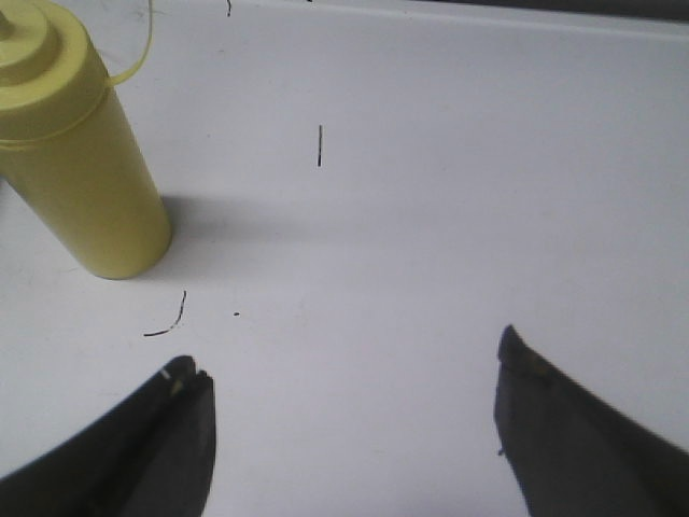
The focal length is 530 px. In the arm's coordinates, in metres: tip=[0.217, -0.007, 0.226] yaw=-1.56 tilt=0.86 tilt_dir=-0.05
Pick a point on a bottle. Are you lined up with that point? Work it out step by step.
Bottle: at (70, 155)
Going straight down, the gripper lands at: (329, 480)
Gap right in the picture ≈ -0.115 m
Gap up in the picture ≈ 0.117 m
Picture right, in the arm's axes = (cos(yaw), sin(yaw)) = (cos(-1.56), sin(-1.56)) = (0.011, -1.000)
Picture up, in the arm's axes = (-sin(yaw), cos(yaw)) = (1.000, 0.011)
Move = gap right · picture right + gap up · picture up = -0.115 · (0.011, -1.000) + 0.117 · (1.000, 0.011) = (0.116, 0.116) m
Goal = tip + move = (0.217, -0.007) + (0.116, 0.116) = (0.333, 0.109) m
Length of the move = √(0.116² + 0.116²) = 0.164 m
Lined up (within 0.02 m)? 0.164 ≥ 0.02, so no
